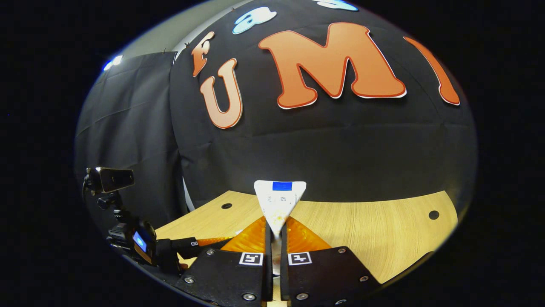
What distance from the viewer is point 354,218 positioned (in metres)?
0.306

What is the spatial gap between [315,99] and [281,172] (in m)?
0.294

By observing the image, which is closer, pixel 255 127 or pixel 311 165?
pixel 311 165

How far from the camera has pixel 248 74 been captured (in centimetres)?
38.7

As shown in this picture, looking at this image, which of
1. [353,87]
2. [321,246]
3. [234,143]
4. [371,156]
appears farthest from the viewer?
[234,143]

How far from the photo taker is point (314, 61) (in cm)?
26.2

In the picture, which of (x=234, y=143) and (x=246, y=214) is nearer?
(x=246, y=214)

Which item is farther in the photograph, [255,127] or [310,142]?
[255,127]

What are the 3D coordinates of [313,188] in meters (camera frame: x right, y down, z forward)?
(0.134, 0.118, 0.436)

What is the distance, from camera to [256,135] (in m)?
0.477

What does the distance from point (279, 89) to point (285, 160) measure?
263 millimetres

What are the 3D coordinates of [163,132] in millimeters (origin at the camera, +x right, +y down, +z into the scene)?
(-658, -169, 598)

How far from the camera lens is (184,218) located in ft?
1.351

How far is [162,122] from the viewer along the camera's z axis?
59.1cm

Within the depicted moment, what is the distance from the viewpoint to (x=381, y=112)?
240 millimetres

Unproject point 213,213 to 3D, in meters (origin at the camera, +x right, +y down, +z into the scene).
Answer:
(-0.237, 0.252, 0.461)

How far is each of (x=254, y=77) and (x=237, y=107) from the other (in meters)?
0.145

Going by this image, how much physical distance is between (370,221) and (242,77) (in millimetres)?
670

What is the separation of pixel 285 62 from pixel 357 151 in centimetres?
35.3

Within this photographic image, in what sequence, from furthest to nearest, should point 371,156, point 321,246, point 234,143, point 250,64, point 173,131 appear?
point 173,131, point 234,143, point 250,64, point 371,156, point 321,246

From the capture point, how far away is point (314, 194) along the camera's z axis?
44.3 cm

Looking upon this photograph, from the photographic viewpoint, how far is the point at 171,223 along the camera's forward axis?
370 millimetres

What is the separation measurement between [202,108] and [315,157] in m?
0.601
